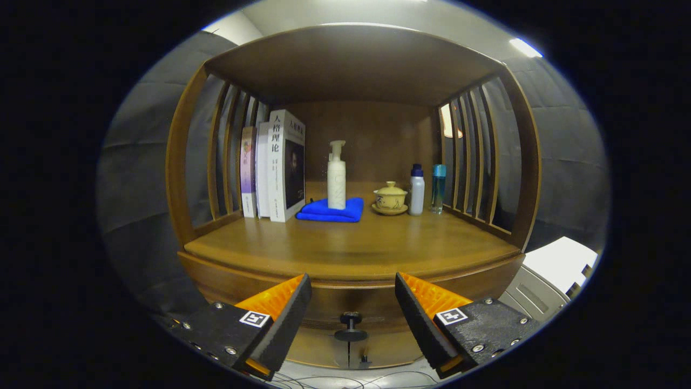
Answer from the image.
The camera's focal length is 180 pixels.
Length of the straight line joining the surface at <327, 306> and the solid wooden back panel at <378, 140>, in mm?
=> ~469 mm.
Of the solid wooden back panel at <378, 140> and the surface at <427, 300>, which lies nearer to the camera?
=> The surface at <427, 300>.
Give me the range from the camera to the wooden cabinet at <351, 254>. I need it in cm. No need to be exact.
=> ~22 cm.
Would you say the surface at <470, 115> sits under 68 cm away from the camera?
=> Yes.
